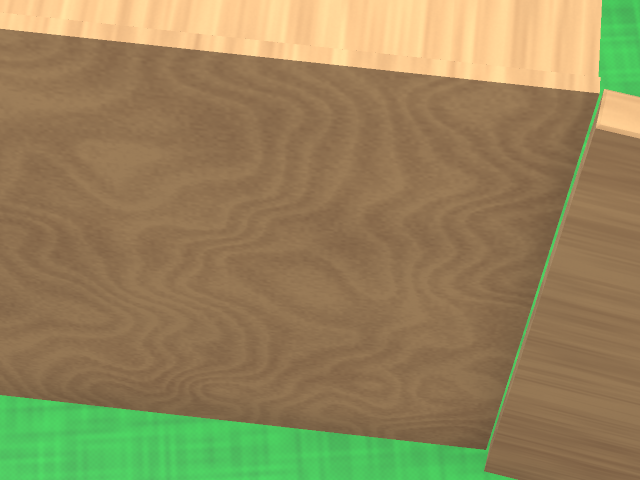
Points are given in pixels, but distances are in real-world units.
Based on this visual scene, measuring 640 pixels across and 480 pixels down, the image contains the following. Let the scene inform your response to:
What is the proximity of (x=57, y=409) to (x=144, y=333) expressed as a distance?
9.8cm

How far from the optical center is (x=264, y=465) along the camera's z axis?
0.791m

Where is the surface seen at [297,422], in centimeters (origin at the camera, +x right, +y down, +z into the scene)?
(-1.0, 8.1, 79.2)

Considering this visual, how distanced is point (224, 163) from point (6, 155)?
0.245ft

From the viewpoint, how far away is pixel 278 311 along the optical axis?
2.260 feet

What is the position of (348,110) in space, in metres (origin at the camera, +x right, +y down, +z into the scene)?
(0.009, -0.040, 0.550)

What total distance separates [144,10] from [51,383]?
0.288m

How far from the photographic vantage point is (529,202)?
23.22 inches

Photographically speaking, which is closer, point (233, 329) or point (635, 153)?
point (635, 153)

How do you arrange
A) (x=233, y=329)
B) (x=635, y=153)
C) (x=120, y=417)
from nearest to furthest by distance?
1. (x=635, y=153)
2. (x=233, y=329)
3. (x=120, y=417)

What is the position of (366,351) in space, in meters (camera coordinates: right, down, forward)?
(0.019, 0.045, 0.714)

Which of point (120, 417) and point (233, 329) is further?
point (120, 417)

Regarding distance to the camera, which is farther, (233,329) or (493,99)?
(233,329)

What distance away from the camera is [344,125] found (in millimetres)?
559

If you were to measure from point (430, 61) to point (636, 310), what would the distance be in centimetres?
14.0

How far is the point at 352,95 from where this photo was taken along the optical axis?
1.779ft

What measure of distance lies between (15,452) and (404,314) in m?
0.211

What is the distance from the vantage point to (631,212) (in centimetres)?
56.0

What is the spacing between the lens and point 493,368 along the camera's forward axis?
71.5 centimetres

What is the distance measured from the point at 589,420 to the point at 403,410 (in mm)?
90

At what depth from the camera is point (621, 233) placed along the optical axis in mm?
573

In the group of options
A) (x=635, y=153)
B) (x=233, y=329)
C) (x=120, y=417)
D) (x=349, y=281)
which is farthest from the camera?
(x=120, y=417)

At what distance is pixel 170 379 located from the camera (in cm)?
76.3
